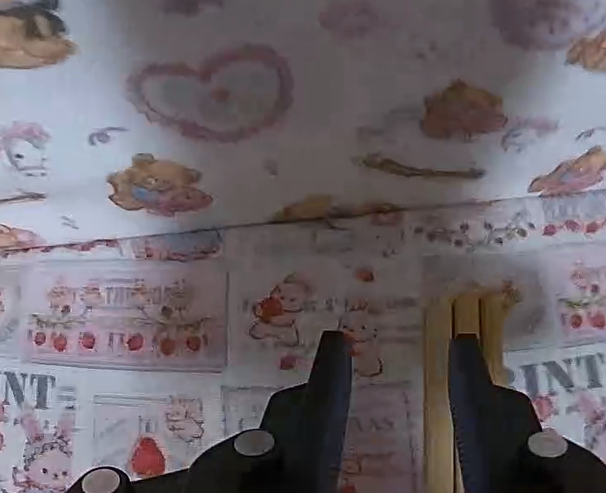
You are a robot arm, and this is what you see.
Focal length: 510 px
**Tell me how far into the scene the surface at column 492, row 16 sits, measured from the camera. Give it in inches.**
3.4 in.

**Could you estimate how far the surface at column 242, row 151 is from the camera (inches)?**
Its depth is about 5.0 in.

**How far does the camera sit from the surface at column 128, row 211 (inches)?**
5.8 in, roughly.

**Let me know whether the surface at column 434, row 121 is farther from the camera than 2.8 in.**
Yes

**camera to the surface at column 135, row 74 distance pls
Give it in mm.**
The surface at column 135, row 74 sits about 97 mm away.

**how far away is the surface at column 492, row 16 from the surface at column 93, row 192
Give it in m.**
That's roughly 0.113 m.

